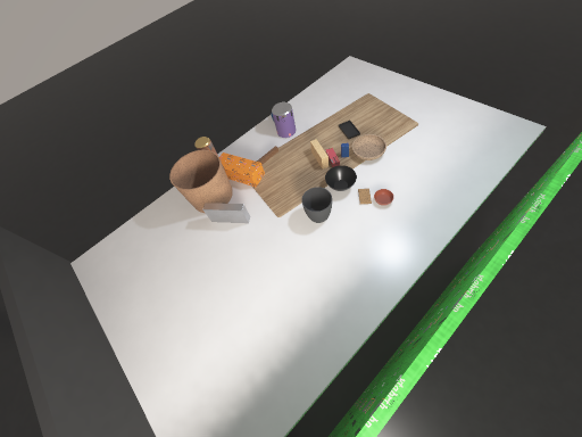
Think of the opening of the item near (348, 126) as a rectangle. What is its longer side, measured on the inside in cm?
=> 7.6
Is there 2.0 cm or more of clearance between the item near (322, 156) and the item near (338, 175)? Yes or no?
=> Yes
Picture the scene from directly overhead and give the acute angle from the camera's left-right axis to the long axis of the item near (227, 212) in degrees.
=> 8
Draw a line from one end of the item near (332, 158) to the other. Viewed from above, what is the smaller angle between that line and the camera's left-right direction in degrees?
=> 74
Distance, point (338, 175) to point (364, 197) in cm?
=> 11.5
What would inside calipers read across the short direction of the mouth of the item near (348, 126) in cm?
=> 4.4
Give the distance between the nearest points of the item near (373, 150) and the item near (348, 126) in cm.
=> 3.8
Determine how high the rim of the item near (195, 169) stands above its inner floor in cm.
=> 13.5
